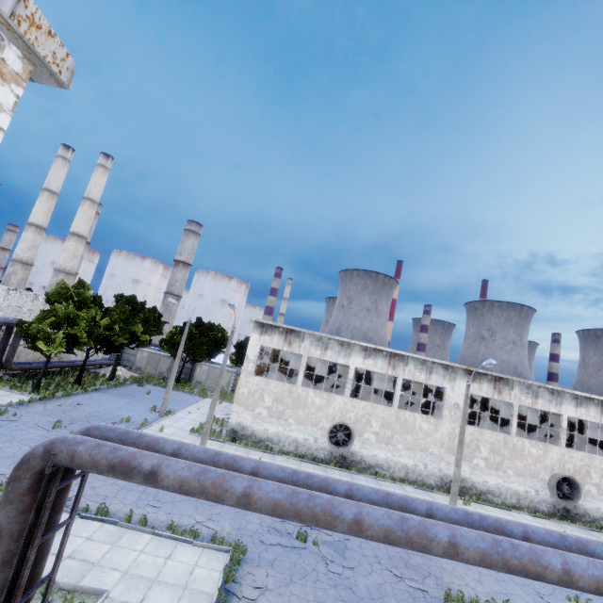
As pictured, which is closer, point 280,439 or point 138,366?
point 280,439

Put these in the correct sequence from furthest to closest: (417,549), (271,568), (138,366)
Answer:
(138,366) > (271,568) > (417,549)

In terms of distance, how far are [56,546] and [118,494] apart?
3.78 meters

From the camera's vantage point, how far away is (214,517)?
45.1 feet

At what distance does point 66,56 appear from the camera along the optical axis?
4.20 meters

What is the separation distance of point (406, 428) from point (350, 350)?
25.2 ft

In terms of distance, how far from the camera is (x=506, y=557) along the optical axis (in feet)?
18.9

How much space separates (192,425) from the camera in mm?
26141

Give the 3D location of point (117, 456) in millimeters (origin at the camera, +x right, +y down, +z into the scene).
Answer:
(-3670, 3088, 6008)

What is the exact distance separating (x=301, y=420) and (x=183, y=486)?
1983 centimetres

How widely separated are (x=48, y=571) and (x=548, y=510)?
3196 centimetres

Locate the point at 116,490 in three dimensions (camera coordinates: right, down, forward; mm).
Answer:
(-8664, 8840, 14109)

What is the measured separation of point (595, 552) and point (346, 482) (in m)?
5.72

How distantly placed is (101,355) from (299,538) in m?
40.4

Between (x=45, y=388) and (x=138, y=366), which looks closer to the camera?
(x=45, y=388)

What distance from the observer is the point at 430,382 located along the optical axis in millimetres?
25266

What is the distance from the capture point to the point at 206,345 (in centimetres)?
4266

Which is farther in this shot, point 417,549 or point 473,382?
point 473,382

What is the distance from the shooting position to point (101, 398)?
2795cm

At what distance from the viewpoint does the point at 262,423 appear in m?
24.5

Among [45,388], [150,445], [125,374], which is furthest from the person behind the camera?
[125,374]

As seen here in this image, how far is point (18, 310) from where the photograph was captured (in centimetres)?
2866

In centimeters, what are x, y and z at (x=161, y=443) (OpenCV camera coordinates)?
(-327, 332, 705)
